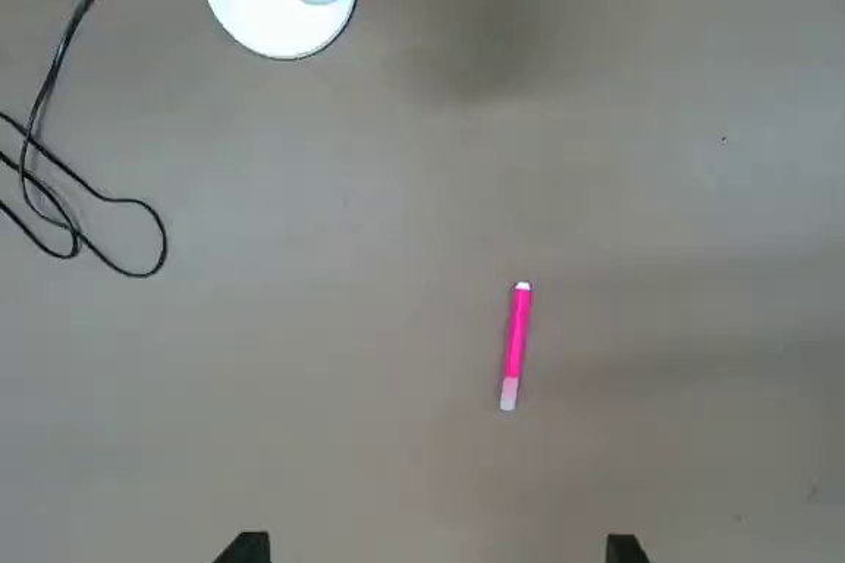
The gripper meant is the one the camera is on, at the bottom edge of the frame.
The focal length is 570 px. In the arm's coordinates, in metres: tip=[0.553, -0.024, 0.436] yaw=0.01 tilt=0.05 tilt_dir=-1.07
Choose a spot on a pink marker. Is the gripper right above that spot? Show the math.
Pink marker: pixel (522, 291)
Going straight down, the gripper lands at: (460, 334)
Gap right in the image ≈ 0.062 m
Gap up in the image ≈ 0.044 m
Image right, in the arm's axes = (cos(yaw), sin(yaw)) = (cos(0.01), sin(0.01)) = (1.000, 0.010)
Image up, in the arm's axes = (-sin(yaw), cos(yaw)) = (-0.010, 1.000)
Move = gap right × image right + gap up × image up = 0.062 × (1.000, 0.010) + 0.044 × (-0.010, 1.000) = (0.062, 0.045) m
New position = tip + move = (0.553, -0.024) + (0.062, 0.045) = (0.615, 0.021) m
Distance to move = √(0.062² + 0.045²) = 0.077 m
Lined up (within 0.02 m)? 0.077 ≥ 0.02, so no
